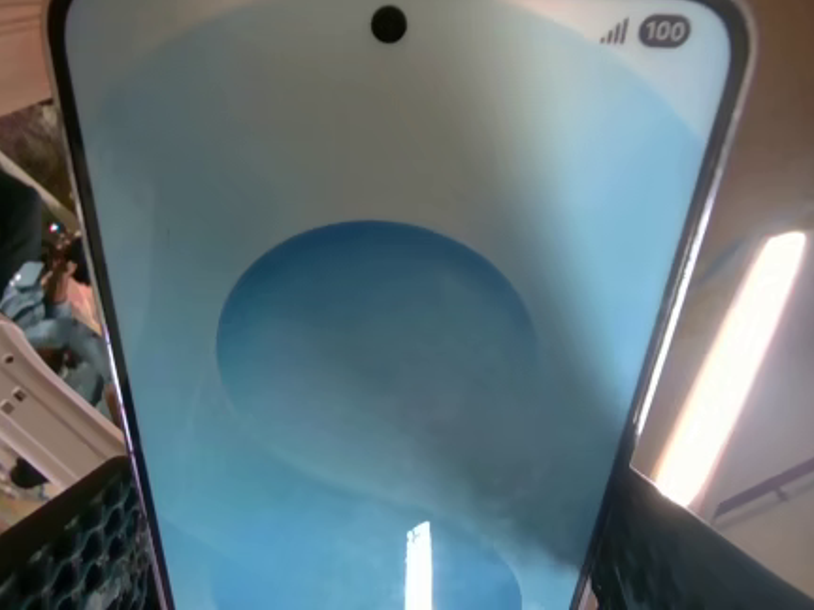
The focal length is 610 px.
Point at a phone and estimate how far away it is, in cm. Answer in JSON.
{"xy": [396, 147], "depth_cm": 6.6}
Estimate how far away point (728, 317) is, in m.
2.398
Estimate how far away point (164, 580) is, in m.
0.097
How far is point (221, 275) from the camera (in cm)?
7.4
